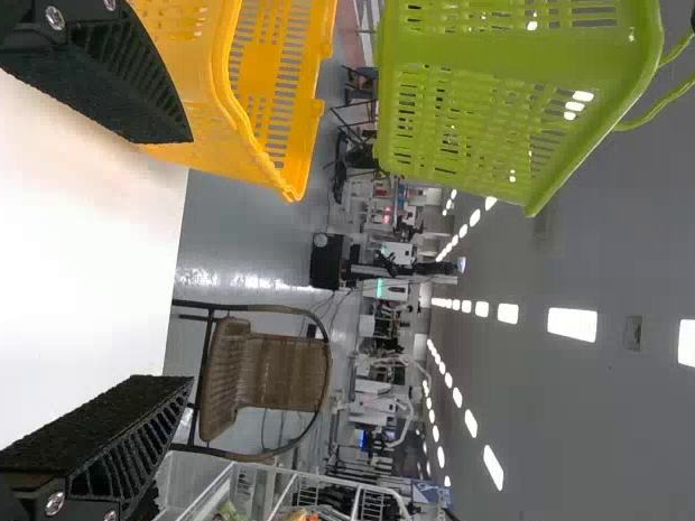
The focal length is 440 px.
- In this picture, how far from the camera is point column 587, row 381? (Unit: m) Answer in JSON.
- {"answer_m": 3.87}
- From the viewpoint of this shot, is point column 280, row 43 under 0.3 m away? Answer in JSON.
- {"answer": false}
- How far away from the viewer does point column 631, row 392 sit? (Unit: m) Answer in JSON.
- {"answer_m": 3.18}
- Could you estimate how far point column 562, row 467 is from the camera? (Unit: m) Answer in JSON.
- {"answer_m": 4.17}
- Can you tell how far point column 628, row 325 is from the camera? (Unit: m) Answer in JSON.
- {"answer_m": 3.27}
- Next: depth of point column 656, row 170 minus depth of point column 322, row 43. (Unit: m) Answer in JSON.
- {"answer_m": 2.60}
